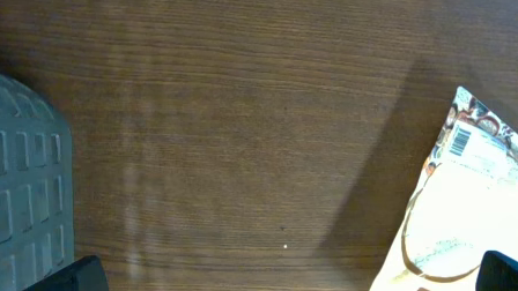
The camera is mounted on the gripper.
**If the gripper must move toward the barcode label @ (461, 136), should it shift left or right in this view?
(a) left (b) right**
b

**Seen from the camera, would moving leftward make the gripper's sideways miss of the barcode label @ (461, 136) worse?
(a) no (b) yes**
b

